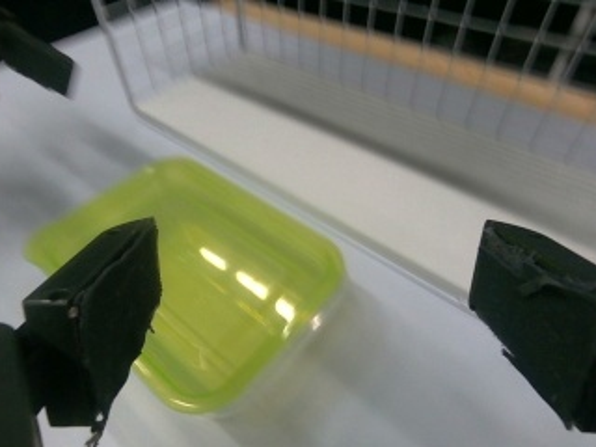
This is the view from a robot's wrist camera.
1. Pick the nearer of the surface at (332, 216) and the surface at (436, 338). Reply in plain English.
Of the surface at (332, 216) and the surface at (436, 338), the one in front from the camera's view is the surface at (436, 338).
2. Tell me the distance between the camera and the surface at (200, 317). I need it in inches. Round it. Reply in plain English.
Seen from the camera, the surface at (200, 317) lies at a depth of 9 inches.
3. Give me the depth of the box seen at (226, 270). I need it in inches. Round it. Reply in plain English. It may not be in the frame, in which case answer "not visible".
In camera coordinates, the box seen at (226, 270) has a depth of 10 inches.
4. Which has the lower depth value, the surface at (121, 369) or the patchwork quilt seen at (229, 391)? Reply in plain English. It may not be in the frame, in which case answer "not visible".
not visible
